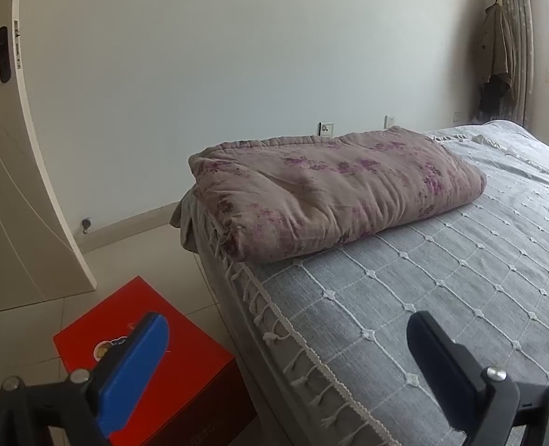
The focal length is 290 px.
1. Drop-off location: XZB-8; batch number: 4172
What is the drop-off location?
The drop-off location is XZB-8.
2. Of the two, pixel column 342, row 37 and pixel column 315, row 251, which one is farther back? Return JSON.
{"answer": "pixel column 342, row 37"}
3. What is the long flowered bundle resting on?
On the bed.
4. How far away from the viewer does pixel column 210, row 42 sit? In meters, please. Return JSON.
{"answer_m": 0.989}
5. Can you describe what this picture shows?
A room with a grey-covered bed holding a rolled floral bundle, a red box on the tiled floor beside it, a partly visible door on the left, and gripper fingers at the bottom edge.
6. Compare the depth of pixel column 293, row 280 and pixel column 328, row 442; which is closer to the camera? Return JSON.
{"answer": "pixel column 328, row 442"}
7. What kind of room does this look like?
A bedroom.
